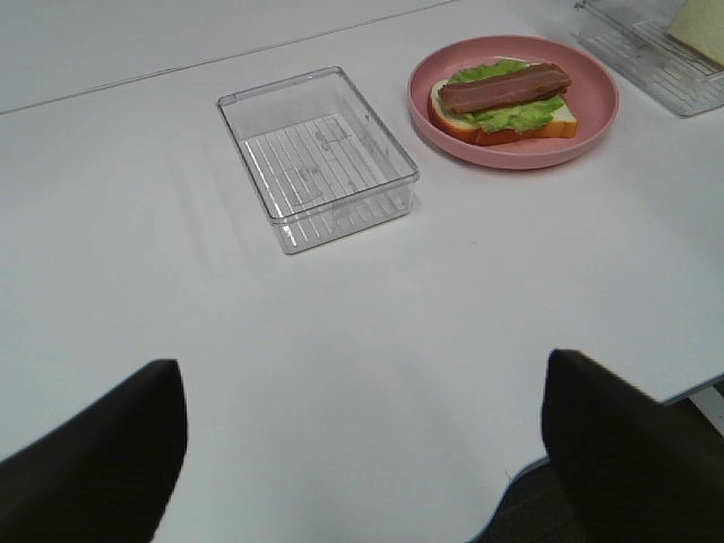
real length of the bacon strip: 5 in
